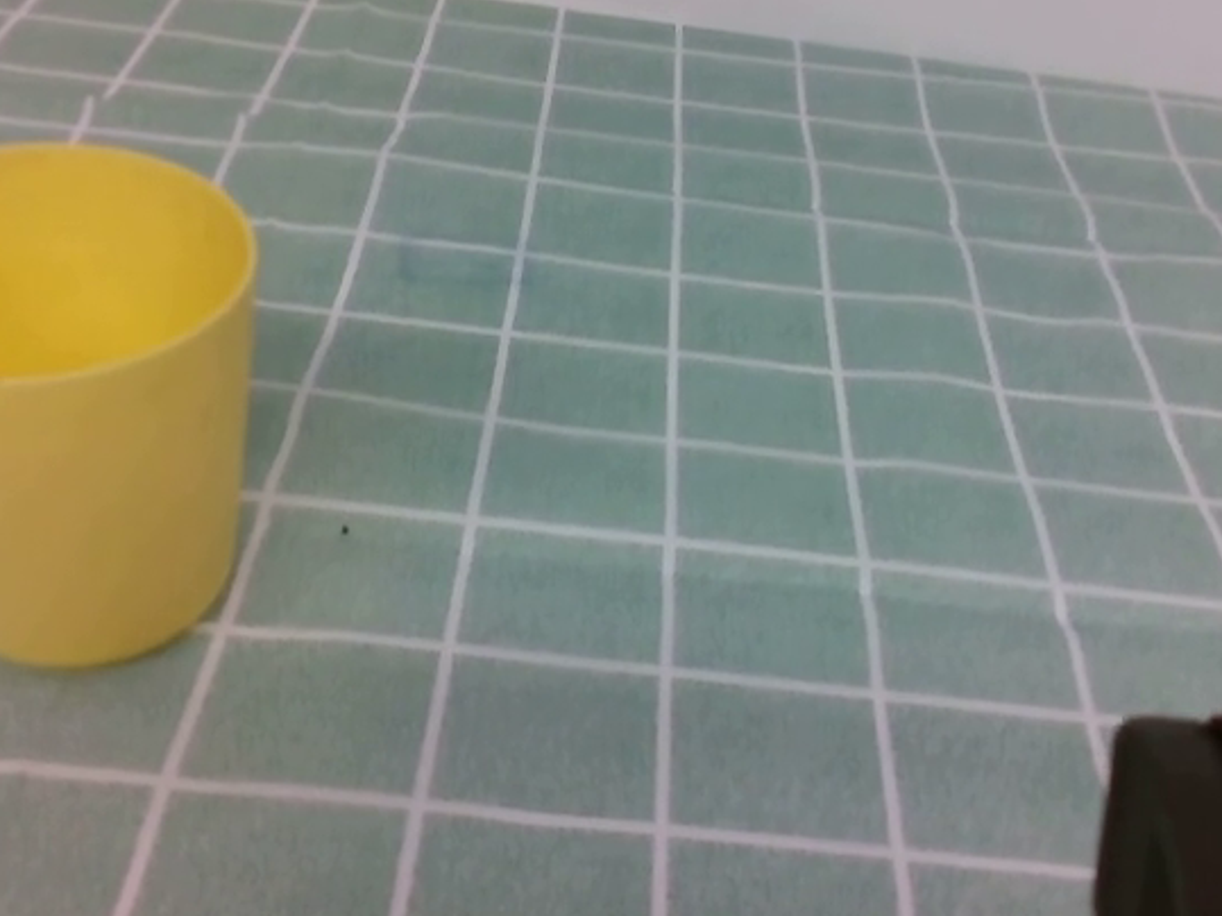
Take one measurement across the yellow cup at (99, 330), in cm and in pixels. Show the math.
Real span ≈ 10.5 cm
Edge pixels: (99, 148), (99, 663)
Span in pixels = 663 - 148 = 515 px
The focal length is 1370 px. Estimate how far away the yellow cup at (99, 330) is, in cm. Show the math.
Depth = focal length · real span / span in pixels = 1370 · 10.5 / 515 = 27.9 cm
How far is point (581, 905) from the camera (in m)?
0.26
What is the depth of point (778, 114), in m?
0.52
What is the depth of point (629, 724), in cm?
29.6
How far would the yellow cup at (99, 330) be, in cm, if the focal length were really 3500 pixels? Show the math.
Depth = focal length · real span / span in pixels = 3500 · 10.5 / 515 = 71.4 cm
